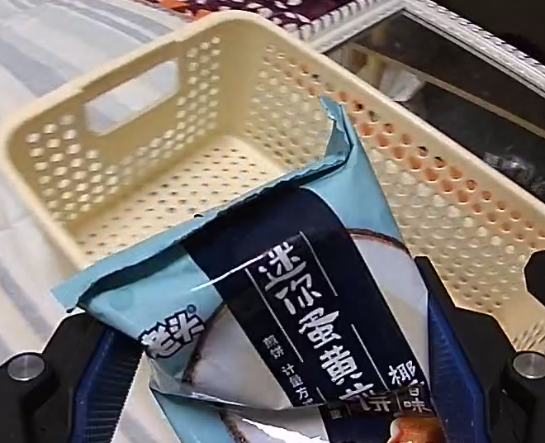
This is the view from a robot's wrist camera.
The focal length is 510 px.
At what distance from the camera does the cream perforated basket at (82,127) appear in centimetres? 26.5 cm
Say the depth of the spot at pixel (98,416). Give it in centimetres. 8.4 cm
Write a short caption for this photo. Snack packet held above a plastic basket
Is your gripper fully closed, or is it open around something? Open around a packet
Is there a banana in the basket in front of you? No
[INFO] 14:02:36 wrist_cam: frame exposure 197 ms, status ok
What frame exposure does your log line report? The log line reports a frame exposure of 197 ms.
